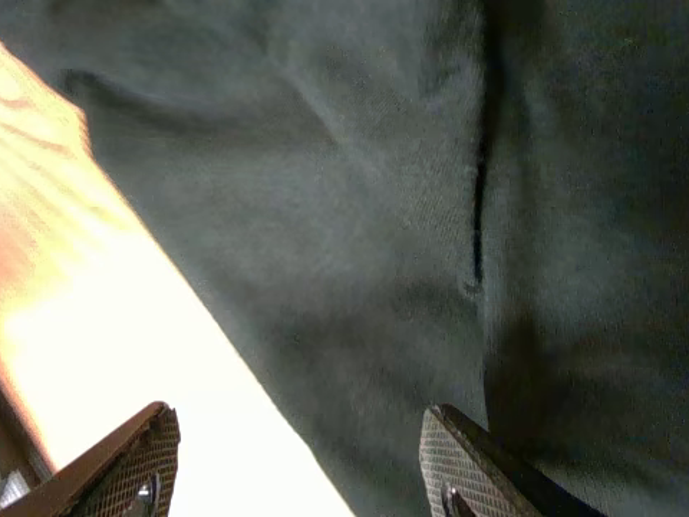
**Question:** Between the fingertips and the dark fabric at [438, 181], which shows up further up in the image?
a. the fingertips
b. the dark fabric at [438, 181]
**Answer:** b. the dark fabric at [438, 181]

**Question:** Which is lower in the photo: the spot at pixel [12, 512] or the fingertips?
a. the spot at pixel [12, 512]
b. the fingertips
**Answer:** a. the spot at pixel [12, 512]

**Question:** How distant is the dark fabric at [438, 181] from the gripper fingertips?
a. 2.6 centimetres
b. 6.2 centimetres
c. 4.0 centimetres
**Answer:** b. 6.2 centimetres

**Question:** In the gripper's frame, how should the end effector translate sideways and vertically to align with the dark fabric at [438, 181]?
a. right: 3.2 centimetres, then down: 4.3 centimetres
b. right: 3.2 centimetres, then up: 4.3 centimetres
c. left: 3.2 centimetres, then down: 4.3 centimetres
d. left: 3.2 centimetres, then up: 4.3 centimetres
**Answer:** b. right: 3.2 centimetres, then up: 4.3 centimetres

